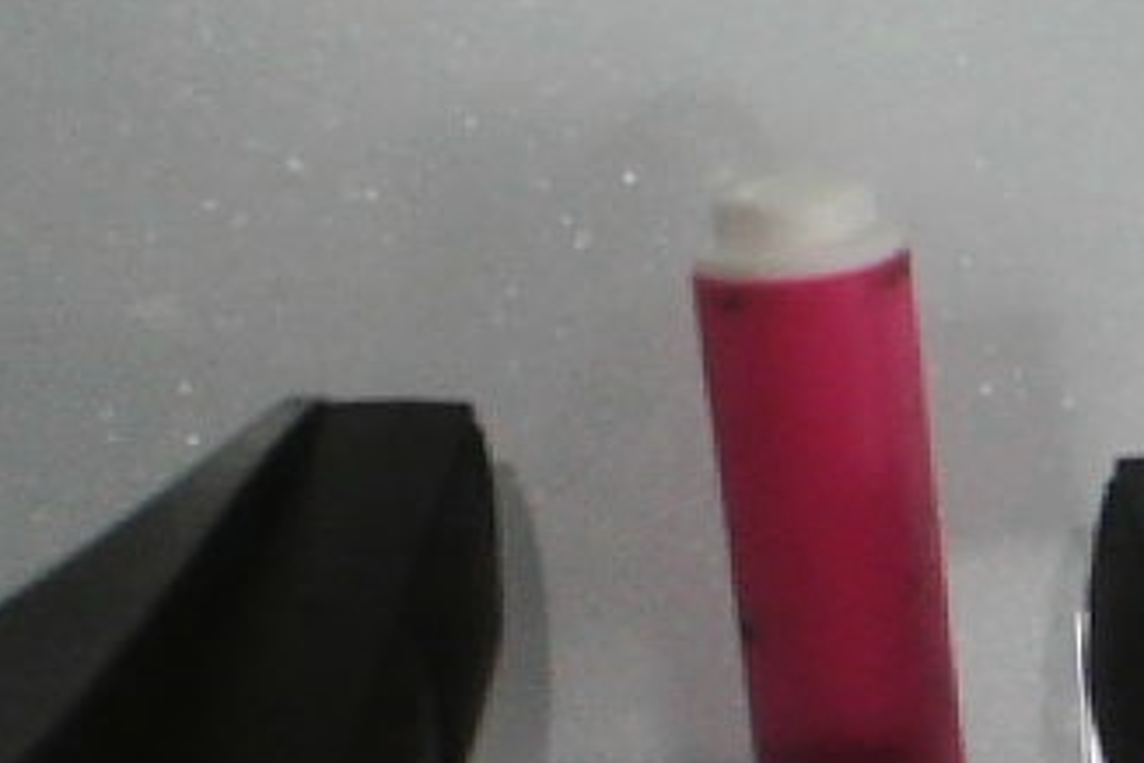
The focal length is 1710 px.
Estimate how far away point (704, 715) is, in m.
0.129
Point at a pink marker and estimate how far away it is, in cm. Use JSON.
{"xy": [802, 281], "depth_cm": 11.0}
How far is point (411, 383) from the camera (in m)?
0.123
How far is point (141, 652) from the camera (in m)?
0.083
